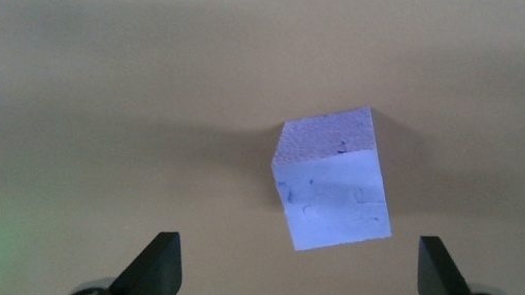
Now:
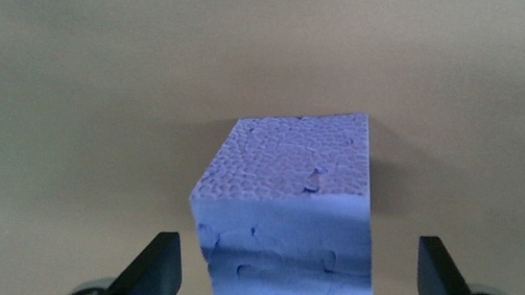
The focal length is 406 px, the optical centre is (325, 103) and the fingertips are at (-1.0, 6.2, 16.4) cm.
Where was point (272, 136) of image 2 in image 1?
[311, 128]
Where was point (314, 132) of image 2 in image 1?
[337, 122]
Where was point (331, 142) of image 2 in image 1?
[349, 126]
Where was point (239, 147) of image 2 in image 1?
[291, 137]
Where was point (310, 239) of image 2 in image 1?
[345, 182]
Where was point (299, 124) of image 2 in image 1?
[326, 119]
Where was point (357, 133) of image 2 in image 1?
[364, 118]
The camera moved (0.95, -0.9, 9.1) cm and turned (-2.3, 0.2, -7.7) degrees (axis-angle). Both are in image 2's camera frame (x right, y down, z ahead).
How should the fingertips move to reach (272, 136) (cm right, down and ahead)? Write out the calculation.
Same point in image 1: (311, 128)
Lens distortion: small
Corrected for the turn = (311, 128) rotated by (2.3, -0.2, 7.7) degrees = (307, 110)
Disparity in x = 307 - 272 = 35 px
Pixels from centre = 307 - 325 = -18 px
Depth = (focal length · move right - pixels from centre · move ahead) / disparity = (406 · 0.95 - (-18) · 9.1) / 35 = (385.7 - (-163.8)) / 35 = 549.5 / 35 = 15.7 cm
Right of the camera = (x - centre x) · depth / focal length = (272 - 325) · 15.7 / 406 = -2.0 cm
Down from the camera = (y - centre y) · depth / focal length = (136 - 103) · 15.7 / 406 = 1.3 cm
From the fingertips = (right, down, depth) - fingertips = (-2.0, 1.3, 15.7) - (-1.0, 6.2, 16.4) = (-1.0, -4.9, -0.7) cm
Would closing now pinch that exact spot? no
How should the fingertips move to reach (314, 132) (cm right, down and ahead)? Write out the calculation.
Same point in image 1: (337, 122)
Lens distortion: small
Corrected for the turn = (337, 122) rotated by (2.3, -0.2, 7.7) degrees = (334, 107)
Disparity in y = 107 - 132 = -25 px
Pixels from centre = 107 - 103 = 4 px
Depth = (focal length · move down - pixels from centre · move ahead) / disparity = (406 · (-0.9) - 4 · 9.1) / (-25) = (-365.4 - 36.4) / (-25) = -401.8 / (-25) = 16.1 cm
Right of the camera = (x - centre x) · depth / focal length = (314 - 325) · 16.1 / 406 = -0.4 cm
Down from the camera = (y - centre y) · depth / focal length = (132 - 103) · 16.1 / 406 = 1.2 cm
From the fingertips = (right, down, depth) - fingertips = (-0.4, 1.2, 16.1) - (-1.0, 6.2, 16.4) = (0.6, -5.0, -0.3) cm
Would closing now pinch that exact spot? no
